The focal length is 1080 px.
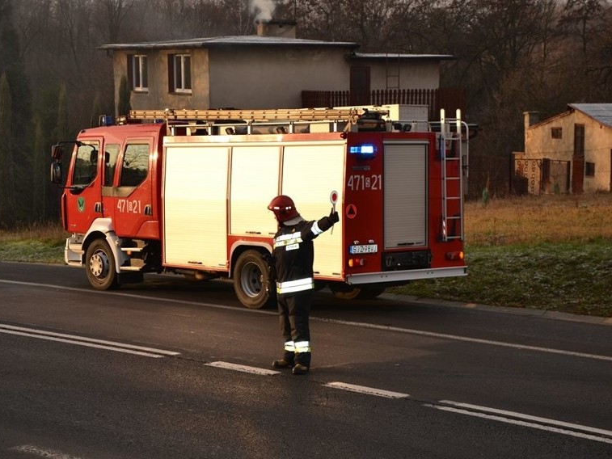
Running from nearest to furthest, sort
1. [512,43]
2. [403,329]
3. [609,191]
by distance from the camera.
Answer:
[403,329] < [609,191] < [512,43]

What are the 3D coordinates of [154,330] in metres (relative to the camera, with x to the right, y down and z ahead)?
(-1.80, 1.21, 12.90)

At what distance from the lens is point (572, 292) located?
15048mm

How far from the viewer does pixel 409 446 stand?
7.63 meters

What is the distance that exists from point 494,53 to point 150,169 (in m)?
51.8

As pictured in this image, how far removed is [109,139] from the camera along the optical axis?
17.2 meters

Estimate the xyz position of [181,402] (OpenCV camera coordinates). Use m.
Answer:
(-1.05, 1.45, 9.09)

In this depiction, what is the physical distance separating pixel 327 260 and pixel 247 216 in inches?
61.3

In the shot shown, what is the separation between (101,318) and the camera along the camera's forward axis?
45.7ft

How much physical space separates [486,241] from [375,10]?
48.9 meters

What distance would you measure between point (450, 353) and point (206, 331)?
308cm

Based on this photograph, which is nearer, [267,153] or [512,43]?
[267,153]

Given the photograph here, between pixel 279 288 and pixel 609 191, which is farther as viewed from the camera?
pixel 609 191

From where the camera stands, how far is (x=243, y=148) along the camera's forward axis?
15.0 meters

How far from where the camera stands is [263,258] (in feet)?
47.8

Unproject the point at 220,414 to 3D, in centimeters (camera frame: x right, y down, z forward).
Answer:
(-68, 148, 861)

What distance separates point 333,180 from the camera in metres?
13.7

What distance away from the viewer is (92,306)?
1514 centimetres

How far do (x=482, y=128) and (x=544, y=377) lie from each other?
165ft

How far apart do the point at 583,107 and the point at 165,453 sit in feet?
144

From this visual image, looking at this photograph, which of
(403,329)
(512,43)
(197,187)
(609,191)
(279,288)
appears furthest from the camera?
(512,43)

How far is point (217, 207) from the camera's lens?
50.2 feet

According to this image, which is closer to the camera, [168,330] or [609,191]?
[168,330]
